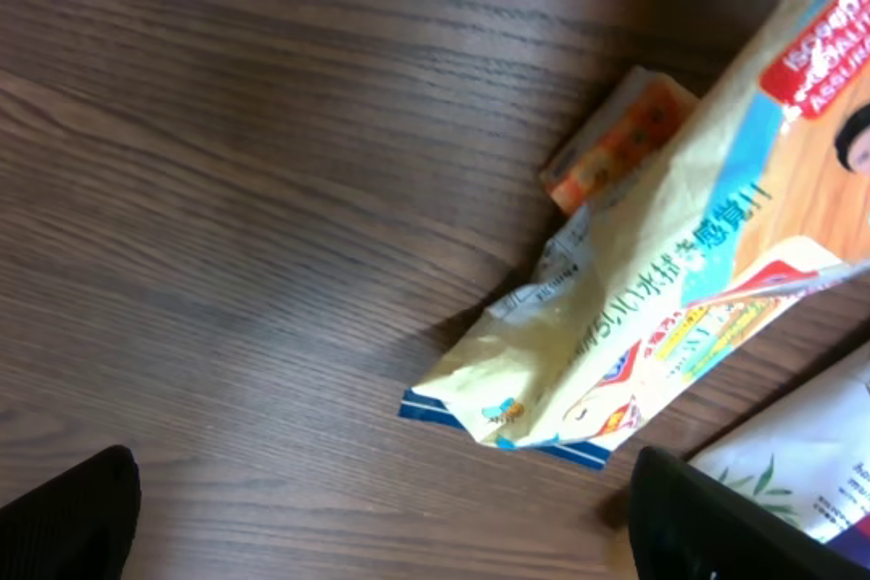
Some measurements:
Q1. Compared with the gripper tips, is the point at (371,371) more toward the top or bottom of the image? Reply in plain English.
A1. The point at (371,371) is closer to the top edge than the gripper tips.

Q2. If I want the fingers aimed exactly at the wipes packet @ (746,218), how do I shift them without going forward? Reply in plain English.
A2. 9.3 centimetres to the right and 3.2 centimetres up should do it.

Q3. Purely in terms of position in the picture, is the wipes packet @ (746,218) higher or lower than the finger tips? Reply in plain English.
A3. In the picture, the wipes packet @ (746,218) appears higher than the finger tips.

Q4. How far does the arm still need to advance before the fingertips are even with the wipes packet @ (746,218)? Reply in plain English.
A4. Around 5.3 centimetres forward.

